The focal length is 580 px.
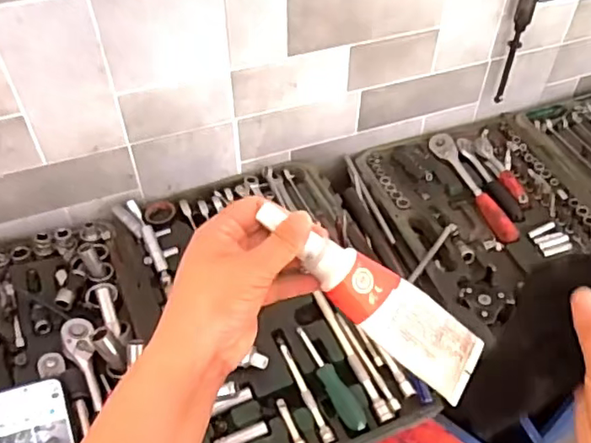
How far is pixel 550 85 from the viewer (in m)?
1.076

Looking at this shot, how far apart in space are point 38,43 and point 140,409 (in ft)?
1.683

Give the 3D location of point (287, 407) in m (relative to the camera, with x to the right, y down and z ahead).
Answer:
(-0.009, 0.226, 0.680)

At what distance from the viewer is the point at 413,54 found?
903 mm

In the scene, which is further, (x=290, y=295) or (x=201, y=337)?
(x=290, y=295)

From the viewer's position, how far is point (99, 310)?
729mm

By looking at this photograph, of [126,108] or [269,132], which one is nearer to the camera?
[126,108]

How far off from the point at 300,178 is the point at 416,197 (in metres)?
0.187

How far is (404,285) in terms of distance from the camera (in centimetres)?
40.0

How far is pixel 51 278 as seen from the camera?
790mm

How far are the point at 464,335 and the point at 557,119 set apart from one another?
0.805 metres

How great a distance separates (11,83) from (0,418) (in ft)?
1.238

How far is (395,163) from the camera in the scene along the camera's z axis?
97.9 cm

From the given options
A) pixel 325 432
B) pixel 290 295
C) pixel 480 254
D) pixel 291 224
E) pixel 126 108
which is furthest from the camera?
pixel 480 254

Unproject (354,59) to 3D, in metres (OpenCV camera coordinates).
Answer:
(0.090, -0.236, 0.864)

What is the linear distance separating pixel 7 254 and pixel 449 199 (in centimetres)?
67.4

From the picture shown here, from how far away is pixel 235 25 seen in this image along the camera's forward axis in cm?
75.7

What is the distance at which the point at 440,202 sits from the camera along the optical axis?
3.099 feet

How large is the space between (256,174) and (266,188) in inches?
1.18

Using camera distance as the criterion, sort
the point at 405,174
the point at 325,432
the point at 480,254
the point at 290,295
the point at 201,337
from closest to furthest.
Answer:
the point at 201,337 < the point at 290,295 < the point at 325,432 < the point at 480,254 < the point at 405,174

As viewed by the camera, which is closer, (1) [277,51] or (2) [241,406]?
(2) [241,406]

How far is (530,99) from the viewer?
3.496 ft

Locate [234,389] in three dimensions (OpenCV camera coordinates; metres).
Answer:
(-0.071, 0.203, 0.683)
